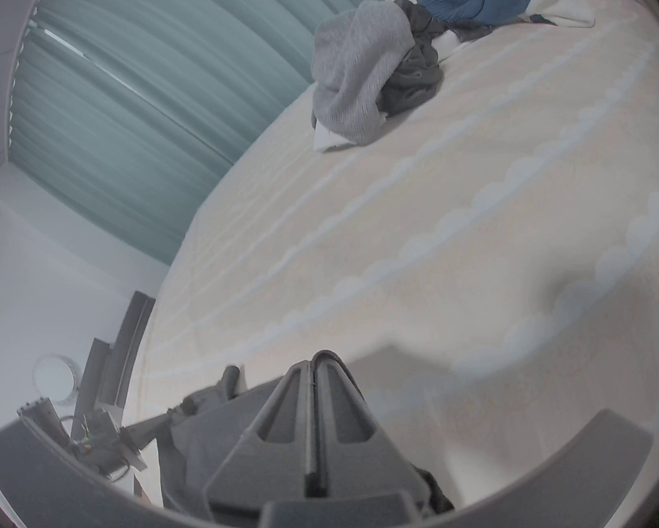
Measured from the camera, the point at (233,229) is 0.416 m away.
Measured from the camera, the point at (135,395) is 0.471 m away.
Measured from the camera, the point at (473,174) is 0.124 m away.
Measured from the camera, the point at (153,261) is 1.952 m away.
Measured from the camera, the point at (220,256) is 0.389 m away.
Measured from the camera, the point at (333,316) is 0.152 m away.
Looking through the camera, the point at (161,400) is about 0.301 m away.
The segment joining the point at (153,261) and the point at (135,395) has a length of 2.081 m.
